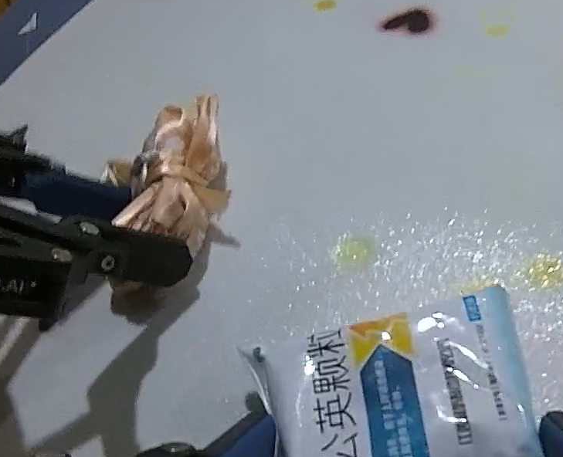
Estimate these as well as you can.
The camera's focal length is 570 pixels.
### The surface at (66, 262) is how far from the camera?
5.9 in

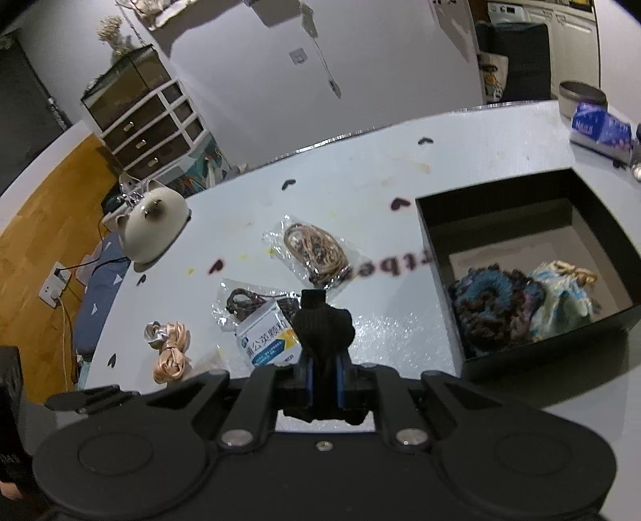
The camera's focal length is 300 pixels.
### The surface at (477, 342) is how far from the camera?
7.8 in

